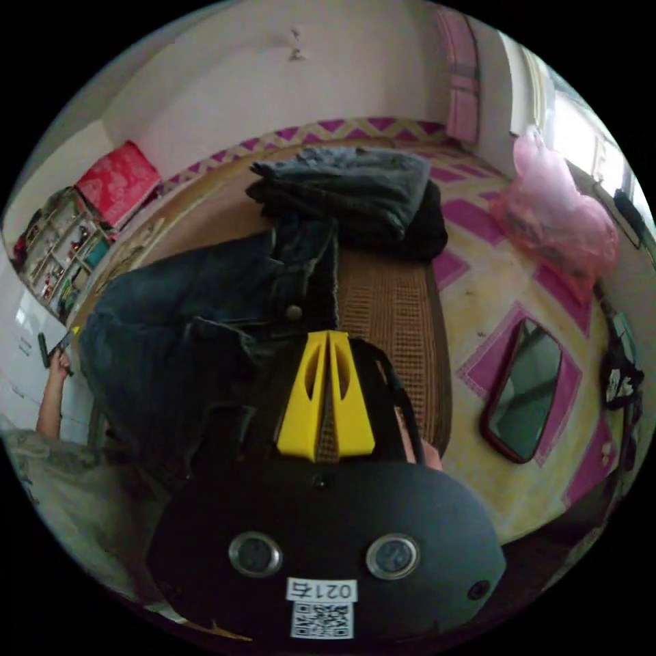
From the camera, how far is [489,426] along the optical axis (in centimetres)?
19.2

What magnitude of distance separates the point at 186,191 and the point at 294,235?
1.902 m

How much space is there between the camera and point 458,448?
0.649ft

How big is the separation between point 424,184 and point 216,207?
0.906m

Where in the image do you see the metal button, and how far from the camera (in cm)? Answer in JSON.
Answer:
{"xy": [294, 312], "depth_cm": 30.6}

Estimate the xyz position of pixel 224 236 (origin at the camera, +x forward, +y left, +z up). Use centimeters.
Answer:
(54.7, 35.3, 32.1)

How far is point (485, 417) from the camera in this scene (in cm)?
20.3

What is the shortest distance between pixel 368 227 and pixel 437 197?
209mm

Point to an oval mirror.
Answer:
(526, 393)

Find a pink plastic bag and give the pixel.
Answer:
(553, 219)

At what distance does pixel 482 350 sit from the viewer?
25.6 cm

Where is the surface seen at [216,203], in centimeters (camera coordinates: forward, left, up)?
(76.1, 57.6, 65.2)

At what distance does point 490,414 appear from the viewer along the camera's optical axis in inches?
7.88

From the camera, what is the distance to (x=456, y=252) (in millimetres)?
365

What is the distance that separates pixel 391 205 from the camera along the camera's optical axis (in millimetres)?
295

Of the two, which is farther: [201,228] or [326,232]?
[201,228]

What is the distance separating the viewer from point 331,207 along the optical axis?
0.351 m

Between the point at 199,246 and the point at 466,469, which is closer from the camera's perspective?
the point at 466,469

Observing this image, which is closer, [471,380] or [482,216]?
[471,380]

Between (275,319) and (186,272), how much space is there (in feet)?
1.243
